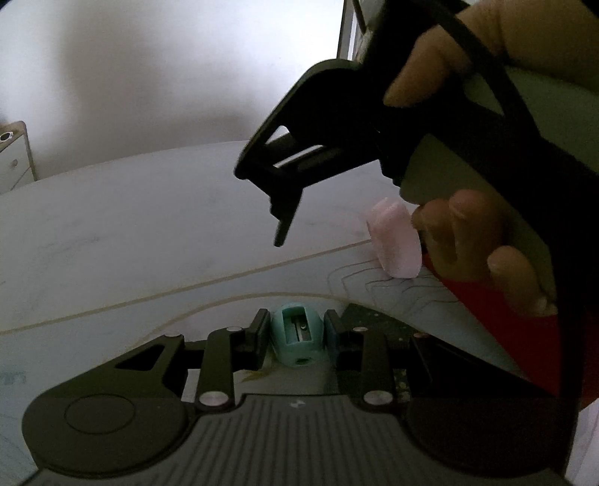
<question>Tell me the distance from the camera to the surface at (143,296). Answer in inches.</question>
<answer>7</answer>
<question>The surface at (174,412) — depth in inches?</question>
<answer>2</answer>
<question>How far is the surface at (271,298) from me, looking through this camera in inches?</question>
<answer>8</answer>
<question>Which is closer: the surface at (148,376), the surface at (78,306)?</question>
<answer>surface at (148,376)</answer>
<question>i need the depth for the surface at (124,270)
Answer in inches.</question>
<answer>8</answer>
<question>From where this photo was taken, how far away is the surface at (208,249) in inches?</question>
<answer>10</answer>
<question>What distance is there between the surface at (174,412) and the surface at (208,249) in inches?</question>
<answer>8</answer>
